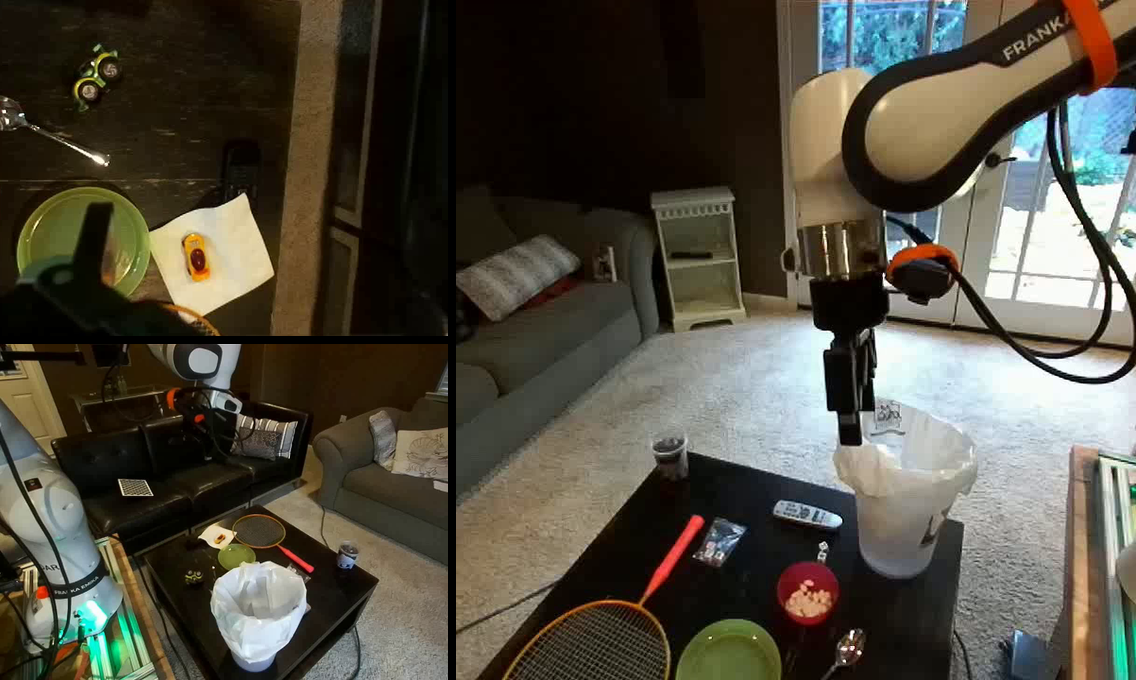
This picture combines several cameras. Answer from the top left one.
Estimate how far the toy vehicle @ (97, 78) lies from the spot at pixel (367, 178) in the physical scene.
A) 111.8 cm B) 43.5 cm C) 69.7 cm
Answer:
C
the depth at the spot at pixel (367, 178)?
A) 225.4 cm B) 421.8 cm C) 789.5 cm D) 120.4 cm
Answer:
D
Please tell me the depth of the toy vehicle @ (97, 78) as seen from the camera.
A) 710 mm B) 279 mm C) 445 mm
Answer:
A
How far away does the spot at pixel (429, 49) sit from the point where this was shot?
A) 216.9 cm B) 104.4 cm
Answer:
B
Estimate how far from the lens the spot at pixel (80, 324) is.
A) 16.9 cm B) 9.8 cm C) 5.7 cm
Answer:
B
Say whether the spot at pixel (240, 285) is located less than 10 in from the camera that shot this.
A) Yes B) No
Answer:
B
